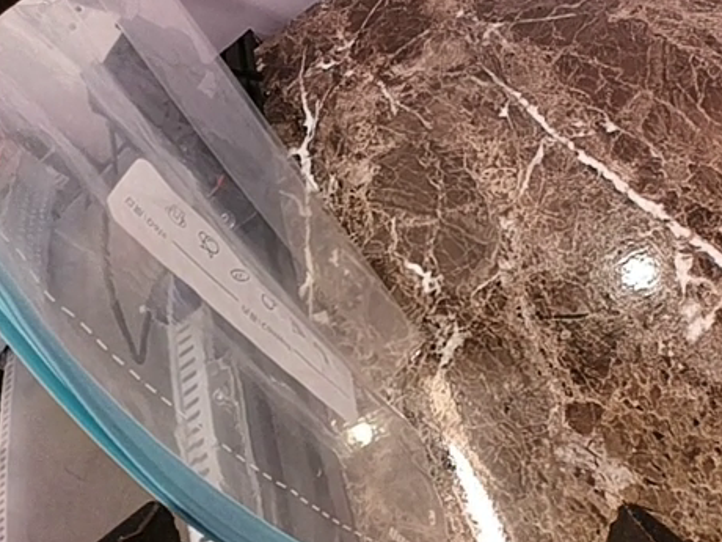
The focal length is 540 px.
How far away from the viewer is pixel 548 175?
282 mm

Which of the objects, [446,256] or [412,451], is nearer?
[412,451]

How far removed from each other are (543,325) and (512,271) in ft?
0.12

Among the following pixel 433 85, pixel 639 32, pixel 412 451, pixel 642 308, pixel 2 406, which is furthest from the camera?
pixel 2 406

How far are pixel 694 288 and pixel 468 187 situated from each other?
14.4cm

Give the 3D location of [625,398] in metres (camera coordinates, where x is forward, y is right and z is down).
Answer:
(0.211, 0.115, 0.056)

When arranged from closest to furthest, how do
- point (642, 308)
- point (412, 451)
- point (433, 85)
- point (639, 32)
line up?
point (642, 308), point (412, 451), point (639, 32), point (433, 85)

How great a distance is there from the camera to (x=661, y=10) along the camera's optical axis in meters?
0.28

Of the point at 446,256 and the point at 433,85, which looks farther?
the point at 433,85

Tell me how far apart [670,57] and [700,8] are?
0.161 ft

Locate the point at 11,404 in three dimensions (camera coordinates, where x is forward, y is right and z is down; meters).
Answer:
(0.557, -0.434, 0.164)

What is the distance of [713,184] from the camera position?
0.731 feet

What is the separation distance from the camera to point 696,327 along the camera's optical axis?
0.670ft

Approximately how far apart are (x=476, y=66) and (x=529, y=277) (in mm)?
169

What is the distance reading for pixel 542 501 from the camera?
212mm

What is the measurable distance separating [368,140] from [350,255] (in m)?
0.09

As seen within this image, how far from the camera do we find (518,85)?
32.1 cm

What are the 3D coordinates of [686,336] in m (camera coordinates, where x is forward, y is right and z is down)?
(0.205, 0.143, 0.029)

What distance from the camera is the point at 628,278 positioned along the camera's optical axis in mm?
232

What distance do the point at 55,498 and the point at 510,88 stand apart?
0.52m

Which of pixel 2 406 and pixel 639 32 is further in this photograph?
pixel 2 406

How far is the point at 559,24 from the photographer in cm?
32.4

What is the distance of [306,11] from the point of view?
53.3 cm
